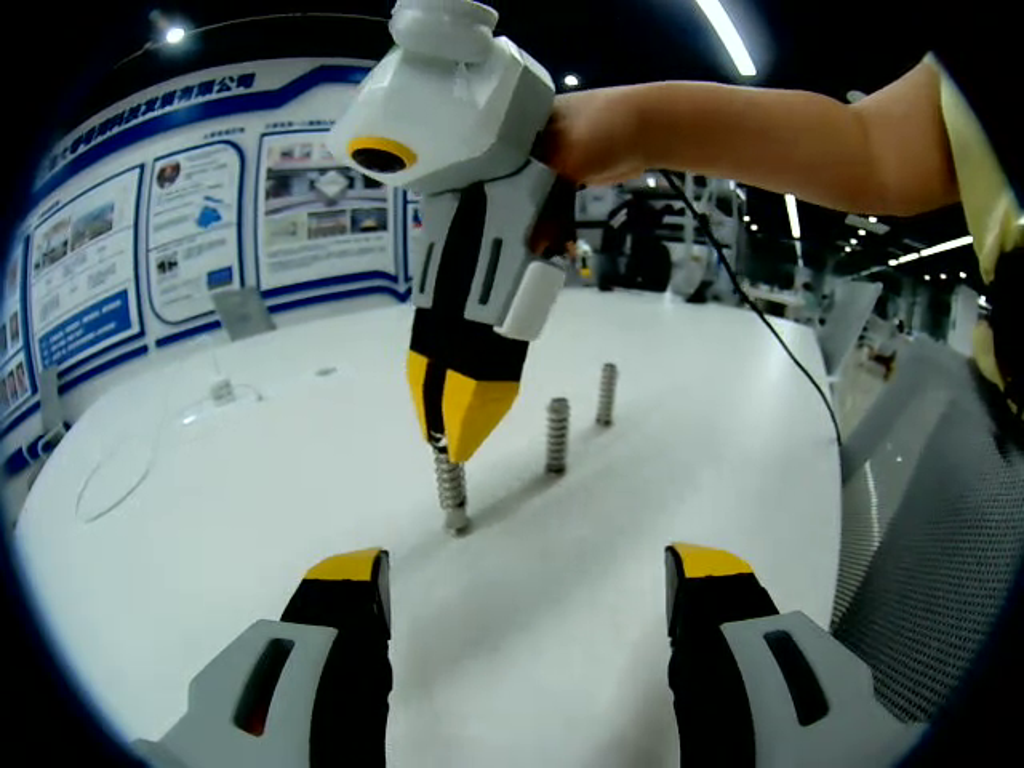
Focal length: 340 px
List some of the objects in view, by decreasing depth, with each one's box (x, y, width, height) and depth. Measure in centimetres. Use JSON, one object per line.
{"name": "white information board", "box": [405, 195, 22, 82], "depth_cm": 211.5}
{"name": "white information board", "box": [256, 131, 139, 160], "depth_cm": 159.9}
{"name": "gray mesh chair", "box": [211, 288, 64, 53], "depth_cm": 109.6}

